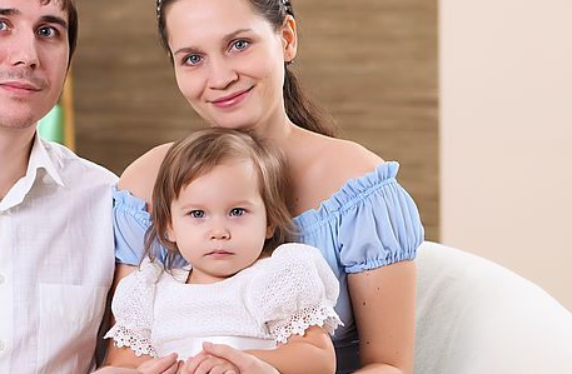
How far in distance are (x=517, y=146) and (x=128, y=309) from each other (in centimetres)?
335

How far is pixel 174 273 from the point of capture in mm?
2125

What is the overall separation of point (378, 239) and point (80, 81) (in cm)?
441

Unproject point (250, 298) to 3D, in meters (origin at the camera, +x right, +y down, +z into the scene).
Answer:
(-0.05, 0.17, 2.02)

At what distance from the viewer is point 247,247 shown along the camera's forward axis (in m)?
2.04

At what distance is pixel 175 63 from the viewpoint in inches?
87.3

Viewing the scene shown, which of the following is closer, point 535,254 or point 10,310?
point 10,310

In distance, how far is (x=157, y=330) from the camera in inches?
81.8

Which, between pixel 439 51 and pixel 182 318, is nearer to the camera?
pixel 182 318

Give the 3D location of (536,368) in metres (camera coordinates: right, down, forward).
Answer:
(0.38, 0.28, 2.01)

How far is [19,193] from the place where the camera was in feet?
7.06

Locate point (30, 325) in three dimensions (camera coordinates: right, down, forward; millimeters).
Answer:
(-421, 229, 2111)

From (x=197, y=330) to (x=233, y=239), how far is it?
155 millimetres

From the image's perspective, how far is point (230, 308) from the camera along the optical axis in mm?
2035

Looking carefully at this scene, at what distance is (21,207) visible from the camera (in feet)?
7.10

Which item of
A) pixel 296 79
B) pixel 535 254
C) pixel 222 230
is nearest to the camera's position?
pixel 222 230

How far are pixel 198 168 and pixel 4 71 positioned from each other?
1.21 feet

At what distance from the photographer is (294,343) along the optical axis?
2.00 metres

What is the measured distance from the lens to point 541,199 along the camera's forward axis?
5.20m

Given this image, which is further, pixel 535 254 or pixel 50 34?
pixel 535 254

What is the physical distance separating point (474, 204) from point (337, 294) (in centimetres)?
331

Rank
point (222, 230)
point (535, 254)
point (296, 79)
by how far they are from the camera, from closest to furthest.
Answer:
1. point (222, 230)
2. point (296, 79)
3. point (535, 254)
